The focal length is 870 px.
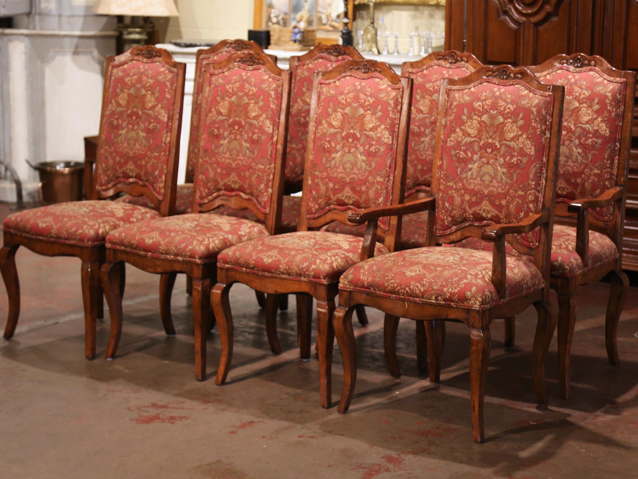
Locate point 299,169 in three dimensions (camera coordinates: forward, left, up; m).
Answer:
(3.98, 0.09, 0.32)

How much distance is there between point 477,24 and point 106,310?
8.40 feet

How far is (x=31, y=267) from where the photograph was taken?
16.2ft

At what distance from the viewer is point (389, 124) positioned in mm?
3221

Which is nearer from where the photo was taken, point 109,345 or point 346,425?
point 346,425

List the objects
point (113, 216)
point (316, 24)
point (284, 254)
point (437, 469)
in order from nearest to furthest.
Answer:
point (437, 469) → point (284, 254) → point (113, 216) → point (316, 24)

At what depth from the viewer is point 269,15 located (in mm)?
6191

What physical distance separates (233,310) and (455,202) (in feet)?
4.95

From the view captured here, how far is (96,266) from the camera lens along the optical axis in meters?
3.47

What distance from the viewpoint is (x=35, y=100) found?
6603 millimetres

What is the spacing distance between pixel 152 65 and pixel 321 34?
248 cm

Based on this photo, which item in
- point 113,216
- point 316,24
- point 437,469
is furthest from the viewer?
point 316,24

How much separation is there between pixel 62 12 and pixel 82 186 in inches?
52.3

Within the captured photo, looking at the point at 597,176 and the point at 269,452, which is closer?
the point at 269,452

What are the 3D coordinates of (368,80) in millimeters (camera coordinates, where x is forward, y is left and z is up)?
(3279, -189, 603)

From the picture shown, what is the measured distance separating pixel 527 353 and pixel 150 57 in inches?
81.5

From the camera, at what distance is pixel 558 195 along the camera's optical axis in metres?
3.46

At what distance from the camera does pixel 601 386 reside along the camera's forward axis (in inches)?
126

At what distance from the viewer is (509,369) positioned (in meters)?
3.39

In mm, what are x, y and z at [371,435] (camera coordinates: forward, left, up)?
(2758, -166, -623)

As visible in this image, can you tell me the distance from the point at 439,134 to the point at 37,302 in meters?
2.22

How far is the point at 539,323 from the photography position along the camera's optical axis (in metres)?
2.94

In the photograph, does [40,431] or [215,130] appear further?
[215,130]
